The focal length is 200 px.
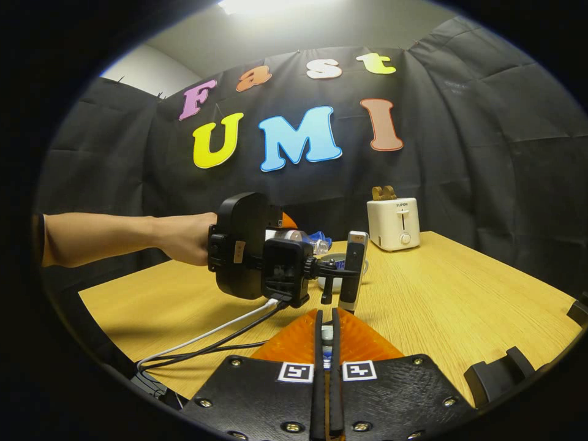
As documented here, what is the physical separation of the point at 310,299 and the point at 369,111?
0.87 metres

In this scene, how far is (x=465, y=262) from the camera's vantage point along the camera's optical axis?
29.6cm

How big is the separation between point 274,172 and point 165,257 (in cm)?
78.4

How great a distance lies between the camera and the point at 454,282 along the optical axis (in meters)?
0.24

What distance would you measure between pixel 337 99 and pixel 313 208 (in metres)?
0.60

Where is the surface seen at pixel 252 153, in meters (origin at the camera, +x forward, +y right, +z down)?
(0.827, -0.194, -0.339)

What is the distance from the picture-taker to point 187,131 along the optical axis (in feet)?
2.97

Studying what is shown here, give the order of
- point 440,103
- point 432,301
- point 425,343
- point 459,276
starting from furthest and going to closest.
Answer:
point 440,103
point 459,276
point 432,301
point 425,343

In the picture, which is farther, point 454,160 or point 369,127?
point 369,127

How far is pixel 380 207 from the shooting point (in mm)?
518

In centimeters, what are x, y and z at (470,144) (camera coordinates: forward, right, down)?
(48.3, 67.3, -35.6)

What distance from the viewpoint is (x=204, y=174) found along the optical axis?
0.88 metres

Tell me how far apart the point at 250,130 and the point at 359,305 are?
2.971ft

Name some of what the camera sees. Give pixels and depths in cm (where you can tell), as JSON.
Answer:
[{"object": "half-hidden teapot", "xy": [333, 284]}, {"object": "white toaster", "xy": [392, 223], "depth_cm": 48.9}, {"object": "teapot lid", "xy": [327, 335]}, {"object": "table", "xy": [452, 306], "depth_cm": 17.9}]

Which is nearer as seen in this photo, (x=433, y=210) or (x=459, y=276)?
(x=459, y=276)

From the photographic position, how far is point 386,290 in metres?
0.29

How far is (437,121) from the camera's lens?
591 mm

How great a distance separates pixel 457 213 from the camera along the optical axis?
0.58 meters
